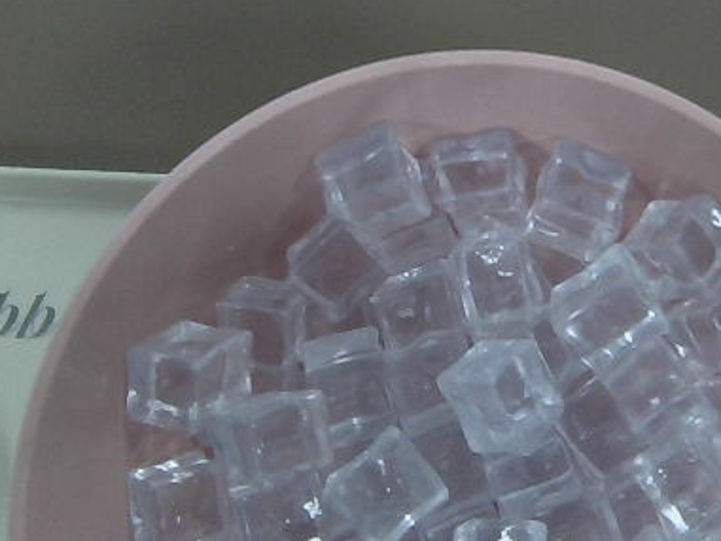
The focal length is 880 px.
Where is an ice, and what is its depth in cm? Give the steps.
Position in the image: (504, 398)
Endpoints: (476, 342), (531, 452)
Apparent size = √((531 - 476)² + (452 - 342)²) = 123 px
Physical size ≈ 3.2 cm
Distance = focal length · physical size / apparent size = 880 · 3.2 / 123 = 22.9 cm
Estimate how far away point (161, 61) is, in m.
0.298
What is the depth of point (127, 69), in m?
0.297
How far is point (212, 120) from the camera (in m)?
0.296
